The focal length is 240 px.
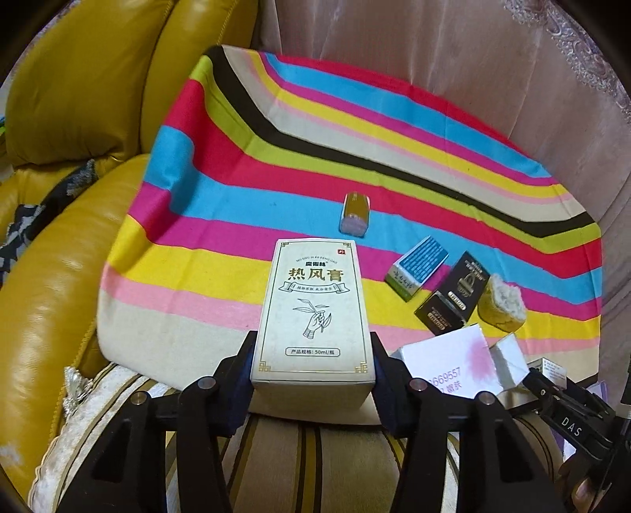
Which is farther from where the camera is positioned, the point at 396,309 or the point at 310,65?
the point at 310,65

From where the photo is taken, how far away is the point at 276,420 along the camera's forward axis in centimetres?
14.1

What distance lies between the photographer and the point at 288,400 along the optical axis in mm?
106

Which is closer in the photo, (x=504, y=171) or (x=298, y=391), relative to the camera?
(x=298, y=391)

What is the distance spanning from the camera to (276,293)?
0.395 ft

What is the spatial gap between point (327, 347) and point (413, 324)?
5.13 inches

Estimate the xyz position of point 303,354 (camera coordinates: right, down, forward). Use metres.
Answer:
(-0.003, 0.034, 0.096)

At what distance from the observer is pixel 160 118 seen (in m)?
0.242

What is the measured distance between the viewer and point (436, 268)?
204 millimetres

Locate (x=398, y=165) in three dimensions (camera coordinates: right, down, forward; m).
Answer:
(0.155, -0.189, 0.384)

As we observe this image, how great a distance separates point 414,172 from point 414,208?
0.127m

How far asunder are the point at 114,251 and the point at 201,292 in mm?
92

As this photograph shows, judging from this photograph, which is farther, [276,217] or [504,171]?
[504,171]

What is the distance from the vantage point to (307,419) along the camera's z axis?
0.142 m

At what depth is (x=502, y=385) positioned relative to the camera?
5.34 inches

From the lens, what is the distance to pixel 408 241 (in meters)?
0.262

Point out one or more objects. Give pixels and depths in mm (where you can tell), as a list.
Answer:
- yellow leather sofa [59, 236]
- small gold box [355, 213]: 235 mm
- striped cloth [221, 205]: 246 mm
- blue-green box [417, 268]: 199 mm

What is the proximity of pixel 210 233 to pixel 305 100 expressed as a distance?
354 mm
